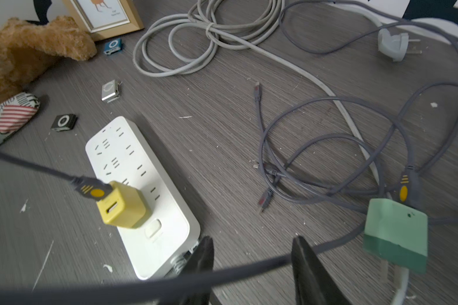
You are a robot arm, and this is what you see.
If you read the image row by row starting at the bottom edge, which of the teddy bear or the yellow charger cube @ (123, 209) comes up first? the yellow charger cube
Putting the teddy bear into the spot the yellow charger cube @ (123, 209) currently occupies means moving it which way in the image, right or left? right
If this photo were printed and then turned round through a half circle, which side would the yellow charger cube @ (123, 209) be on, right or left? right
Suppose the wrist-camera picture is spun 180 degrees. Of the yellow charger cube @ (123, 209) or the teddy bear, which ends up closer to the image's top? the yellow charger cube
